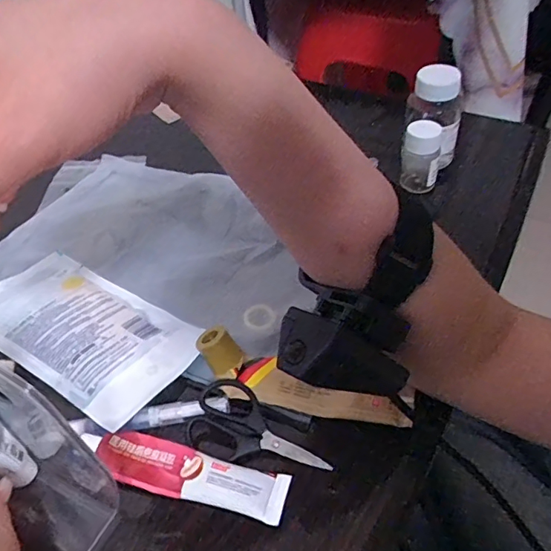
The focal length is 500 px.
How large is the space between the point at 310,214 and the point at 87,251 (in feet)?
0.892

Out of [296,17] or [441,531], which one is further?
[296,17]

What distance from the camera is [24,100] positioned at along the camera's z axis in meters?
0.149

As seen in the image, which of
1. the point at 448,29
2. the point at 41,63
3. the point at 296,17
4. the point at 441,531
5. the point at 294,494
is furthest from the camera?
the point at 296,17

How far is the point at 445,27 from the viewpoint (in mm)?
674

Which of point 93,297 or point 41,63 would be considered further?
point 93,297

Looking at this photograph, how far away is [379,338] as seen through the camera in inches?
8.96

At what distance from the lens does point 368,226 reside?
0.717 ft

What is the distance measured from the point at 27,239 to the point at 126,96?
0.329 metres

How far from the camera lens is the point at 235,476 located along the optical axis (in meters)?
0.273

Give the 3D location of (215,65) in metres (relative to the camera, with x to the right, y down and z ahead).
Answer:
(-0.020, -0.071, 0.168)

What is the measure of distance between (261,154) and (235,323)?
0.628ft

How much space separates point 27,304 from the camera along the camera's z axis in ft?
1.255

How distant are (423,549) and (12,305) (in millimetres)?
480

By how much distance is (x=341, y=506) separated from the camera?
27.2 cm

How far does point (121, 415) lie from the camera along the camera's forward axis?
303mm

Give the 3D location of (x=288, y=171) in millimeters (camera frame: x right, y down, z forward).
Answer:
(5, -41, 198)

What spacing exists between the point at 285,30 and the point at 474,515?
2.619 feet

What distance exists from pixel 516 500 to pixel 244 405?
0.410m

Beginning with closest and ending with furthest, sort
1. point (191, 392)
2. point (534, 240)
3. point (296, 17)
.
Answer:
point (191, 392), point (296, 17), point (534, 240)

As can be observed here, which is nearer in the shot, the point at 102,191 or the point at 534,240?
the point at 102,191

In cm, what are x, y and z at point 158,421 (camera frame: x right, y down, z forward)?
(-7.2, 9.0, 30.6)

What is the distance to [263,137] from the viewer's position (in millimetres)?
188
